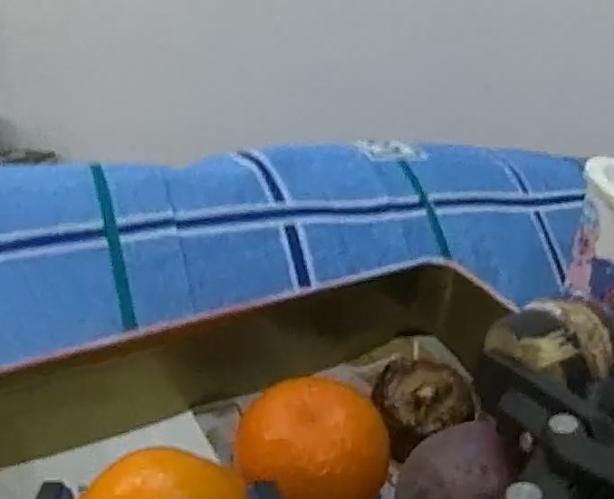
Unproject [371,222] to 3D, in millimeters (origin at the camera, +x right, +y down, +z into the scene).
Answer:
(31, -13, 262)

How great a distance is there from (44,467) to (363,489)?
104mm

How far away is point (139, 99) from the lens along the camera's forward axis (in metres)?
1.282

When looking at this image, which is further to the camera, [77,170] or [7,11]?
[7,11]

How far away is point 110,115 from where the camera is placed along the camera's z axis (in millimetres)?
1322

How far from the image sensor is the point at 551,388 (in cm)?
12.7

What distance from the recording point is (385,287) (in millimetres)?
218

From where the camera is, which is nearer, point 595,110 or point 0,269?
point 0,269

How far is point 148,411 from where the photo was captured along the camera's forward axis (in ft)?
0.586

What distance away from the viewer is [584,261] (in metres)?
0.224

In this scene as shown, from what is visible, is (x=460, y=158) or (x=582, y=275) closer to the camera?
(x=582, y=275)

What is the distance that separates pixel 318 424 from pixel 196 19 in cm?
118.2

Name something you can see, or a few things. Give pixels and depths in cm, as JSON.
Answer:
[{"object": "metal tray", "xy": [174, 347], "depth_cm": 17.1}]

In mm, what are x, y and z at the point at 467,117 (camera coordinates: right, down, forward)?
(341, -278, 1099)

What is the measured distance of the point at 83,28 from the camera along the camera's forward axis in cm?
123.0

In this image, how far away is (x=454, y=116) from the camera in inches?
43.58

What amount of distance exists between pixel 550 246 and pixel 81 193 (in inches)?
9.89

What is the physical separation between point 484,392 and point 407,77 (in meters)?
1.041
